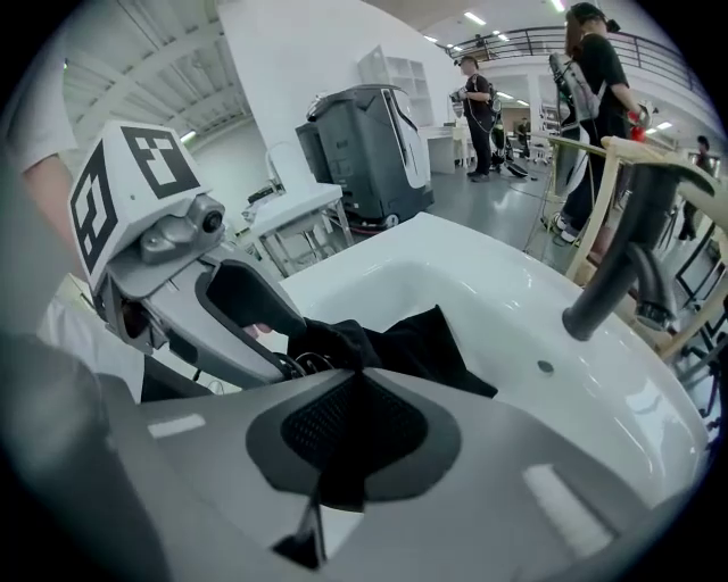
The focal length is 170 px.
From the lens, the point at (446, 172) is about 233.3 cm away.
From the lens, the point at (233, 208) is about 385.3 cm away.
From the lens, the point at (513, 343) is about 16.8 cm away.
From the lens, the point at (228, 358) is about 8.2 cm away.
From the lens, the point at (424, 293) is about 29.9 cm away.
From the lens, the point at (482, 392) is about 20.3 cm away.
